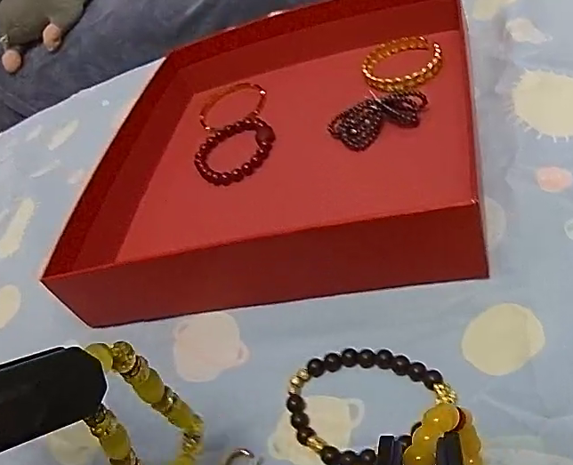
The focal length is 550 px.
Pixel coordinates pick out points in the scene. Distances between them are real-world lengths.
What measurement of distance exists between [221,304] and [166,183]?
0.476ft

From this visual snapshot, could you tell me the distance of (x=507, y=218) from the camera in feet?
0.829

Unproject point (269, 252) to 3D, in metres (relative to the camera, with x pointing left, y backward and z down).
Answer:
(0.008, -0.246, 0.009)

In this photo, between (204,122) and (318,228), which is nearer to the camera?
(318,228)

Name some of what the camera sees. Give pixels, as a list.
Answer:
- dark bead bracelet (369, 406)

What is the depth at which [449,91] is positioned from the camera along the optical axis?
33.8 cm

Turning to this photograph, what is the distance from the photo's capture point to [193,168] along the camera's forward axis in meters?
0.398

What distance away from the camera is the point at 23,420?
11.8 cm

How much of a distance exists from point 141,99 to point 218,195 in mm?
119

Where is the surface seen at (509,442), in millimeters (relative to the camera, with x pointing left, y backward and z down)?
(-82, -184, 78)

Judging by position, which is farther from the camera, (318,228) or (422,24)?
(422,24)

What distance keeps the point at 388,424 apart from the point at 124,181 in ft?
0.857

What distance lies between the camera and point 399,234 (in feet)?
0.732

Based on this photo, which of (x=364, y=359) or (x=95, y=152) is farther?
(x=95, y=152)

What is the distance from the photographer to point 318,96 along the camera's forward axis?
1.292ft

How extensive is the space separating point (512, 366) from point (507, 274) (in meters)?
0.047

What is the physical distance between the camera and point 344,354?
23.6cm

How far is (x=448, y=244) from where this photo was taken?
222 millimetres
